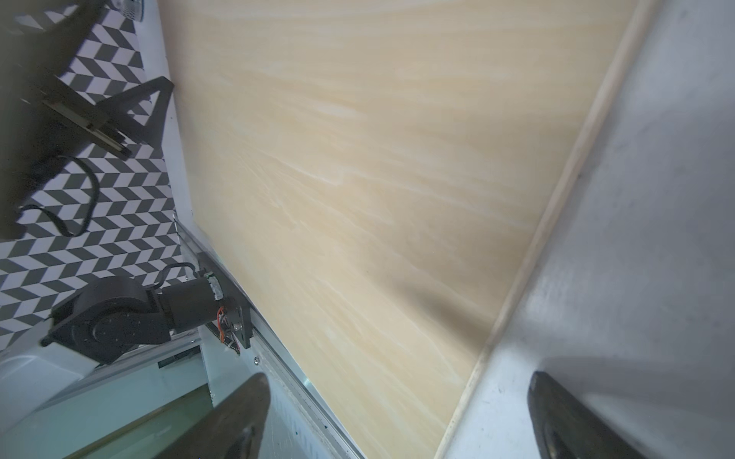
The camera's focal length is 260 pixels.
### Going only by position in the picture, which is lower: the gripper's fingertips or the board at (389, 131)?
the gripper's fingertips

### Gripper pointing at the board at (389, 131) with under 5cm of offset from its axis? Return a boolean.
false

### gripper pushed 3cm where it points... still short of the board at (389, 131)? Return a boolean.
true

